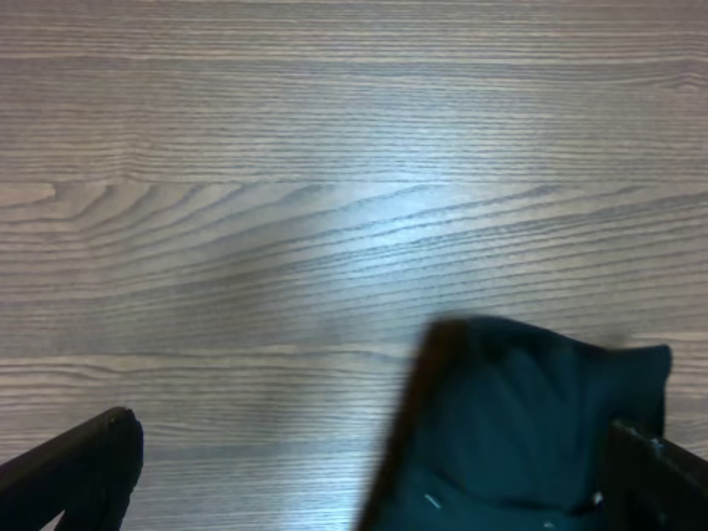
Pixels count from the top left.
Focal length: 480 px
Farther one, the point at [629, 437] or the point at [679, 202]?
The point at [679, 202].
Quick one: depth of the point at [307, 67]?
Roughly 35.6 centimeters.
Depth of the point at [562, 50] from the viewer?
Roughly 36.8 centimeters.
